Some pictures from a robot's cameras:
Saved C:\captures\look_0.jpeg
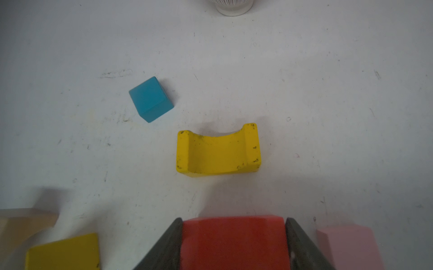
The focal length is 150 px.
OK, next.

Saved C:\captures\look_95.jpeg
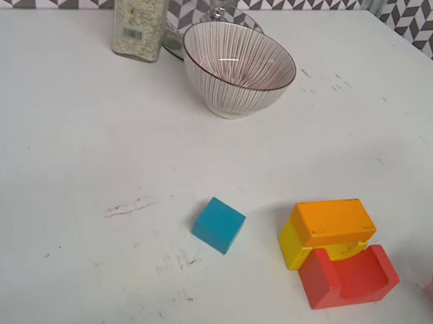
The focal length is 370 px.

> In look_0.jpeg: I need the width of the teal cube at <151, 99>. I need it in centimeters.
About 2.9 centimetres, judging by the image.
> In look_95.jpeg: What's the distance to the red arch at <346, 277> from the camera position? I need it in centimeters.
27.6 centimetres.
